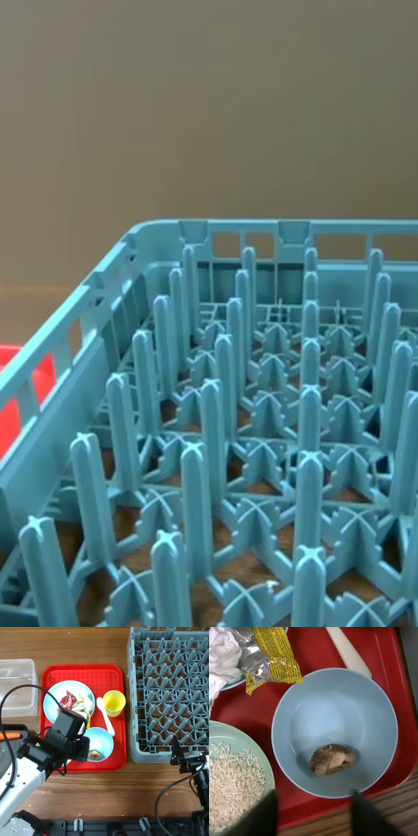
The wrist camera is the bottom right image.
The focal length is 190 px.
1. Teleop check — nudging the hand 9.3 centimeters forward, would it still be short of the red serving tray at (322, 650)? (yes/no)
Yes
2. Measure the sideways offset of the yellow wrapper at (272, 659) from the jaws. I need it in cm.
Left 3.5 centimeters
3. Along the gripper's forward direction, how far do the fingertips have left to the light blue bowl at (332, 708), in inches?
5.4 inches
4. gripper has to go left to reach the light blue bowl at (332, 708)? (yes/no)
No
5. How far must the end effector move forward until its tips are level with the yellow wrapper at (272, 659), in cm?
9.5 centimeters
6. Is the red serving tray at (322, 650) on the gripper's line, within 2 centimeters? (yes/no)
No
